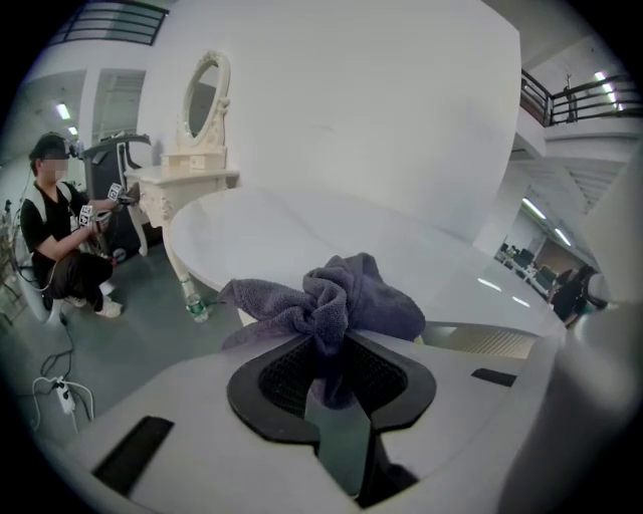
<question>Check if the surface at (448, 188) is closer to camera than the surface at (263, 141).
A. No
B. Yes</question>
<answer>B.</answer>
<question>Work out which of the surface at (240, 183) and the surface at (270, 323) is closer to the camera.
A. the surface at (270, 323)
B. the surface at (240, 183)</question>
<answer>A.</answer>
<question>From where this photo was taken, how far away is the surface at (382, 197)?
A. 16 inches
B. 23 inches</question>
<answer>B.</answer>
<question>In this picture, how far from the camera is the surface at (316, 145)?
A. 47 inches
B. 23 inches
C. 11 inches
D. 97 inches</question>
<answer>B.</answer>
<question>distance from camera to the surface at (451, 235)?
A. 53 inches
B. 34 inches
C. 22 inches</question>
<answer>C.</answer>
